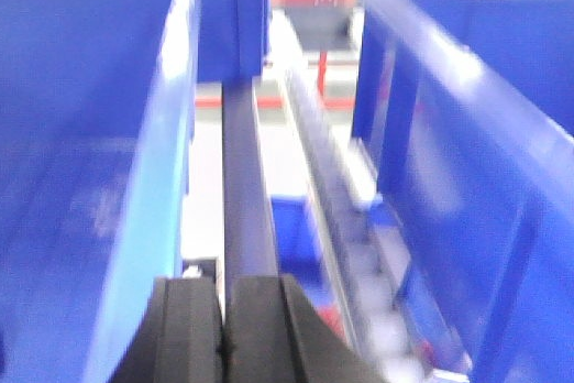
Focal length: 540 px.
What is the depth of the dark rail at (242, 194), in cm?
45.4
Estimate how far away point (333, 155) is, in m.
0.581
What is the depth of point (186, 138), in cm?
24.6
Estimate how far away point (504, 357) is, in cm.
27.6
